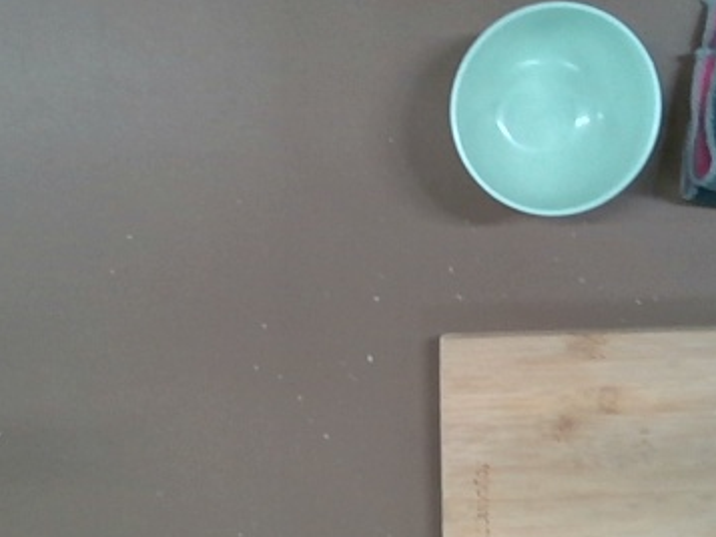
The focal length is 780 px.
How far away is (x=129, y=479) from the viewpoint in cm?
54.4

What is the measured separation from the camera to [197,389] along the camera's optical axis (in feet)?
1.748

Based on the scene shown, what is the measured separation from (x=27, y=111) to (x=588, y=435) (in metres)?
0.427

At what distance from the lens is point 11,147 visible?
51.5 cm

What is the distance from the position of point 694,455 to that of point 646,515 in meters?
0.052

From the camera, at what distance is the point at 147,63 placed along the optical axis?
504 mm

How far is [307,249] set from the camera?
0.516 m

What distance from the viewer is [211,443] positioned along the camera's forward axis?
1.766 ft

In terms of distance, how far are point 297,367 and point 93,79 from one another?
0.231 metres

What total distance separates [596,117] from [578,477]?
0.237m

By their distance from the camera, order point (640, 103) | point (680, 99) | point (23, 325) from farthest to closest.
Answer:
point (23, 325)
point (680, 99)
point (640, 103)

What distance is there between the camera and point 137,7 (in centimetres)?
49.9

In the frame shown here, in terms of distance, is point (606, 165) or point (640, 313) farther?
point (640, 313)

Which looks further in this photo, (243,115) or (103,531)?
(103,531)

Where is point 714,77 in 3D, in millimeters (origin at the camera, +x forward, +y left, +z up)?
(470, -218, 117)

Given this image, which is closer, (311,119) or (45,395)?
(311,119)

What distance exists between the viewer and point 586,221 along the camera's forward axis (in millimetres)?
506

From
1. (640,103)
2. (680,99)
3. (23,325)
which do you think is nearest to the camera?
(640,103)

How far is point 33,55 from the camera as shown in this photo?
50.6 cm

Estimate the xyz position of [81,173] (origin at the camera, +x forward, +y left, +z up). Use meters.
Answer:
(0.515, 0.182, 0.063)

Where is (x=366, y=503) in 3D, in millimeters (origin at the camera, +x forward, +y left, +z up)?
(539, -6, -165)

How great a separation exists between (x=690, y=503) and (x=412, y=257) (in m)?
0.252
